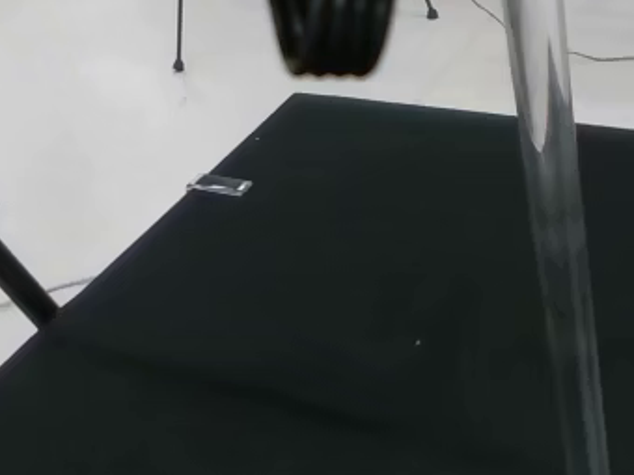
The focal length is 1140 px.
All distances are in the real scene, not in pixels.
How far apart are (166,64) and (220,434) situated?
2262 millimetres

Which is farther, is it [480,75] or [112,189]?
[480,75]

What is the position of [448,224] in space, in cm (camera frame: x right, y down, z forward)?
(8.5, -0.9, 74.2)

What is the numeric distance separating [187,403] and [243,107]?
6.517 feet

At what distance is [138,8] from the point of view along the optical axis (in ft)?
10.185

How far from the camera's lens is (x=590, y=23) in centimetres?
279.1

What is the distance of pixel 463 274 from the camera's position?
2.286 ft

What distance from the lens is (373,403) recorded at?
2.004 feet

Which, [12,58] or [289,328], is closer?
[289,328]

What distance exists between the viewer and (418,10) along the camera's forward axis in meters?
2.965

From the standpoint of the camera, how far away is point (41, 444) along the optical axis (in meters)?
0.614

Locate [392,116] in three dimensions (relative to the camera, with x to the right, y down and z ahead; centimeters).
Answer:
(5.8, -9.4, 87.5)

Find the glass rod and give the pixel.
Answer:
(565, 321)

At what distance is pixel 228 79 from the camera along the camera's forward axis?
106.43 inches

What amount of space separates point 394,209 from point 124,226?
146.3cm

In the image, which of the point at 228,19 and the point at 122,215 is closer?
the point at 122,215

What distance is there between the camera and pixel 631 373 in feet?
1.992

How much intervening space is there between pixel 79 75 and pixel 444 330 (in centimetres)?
227.4
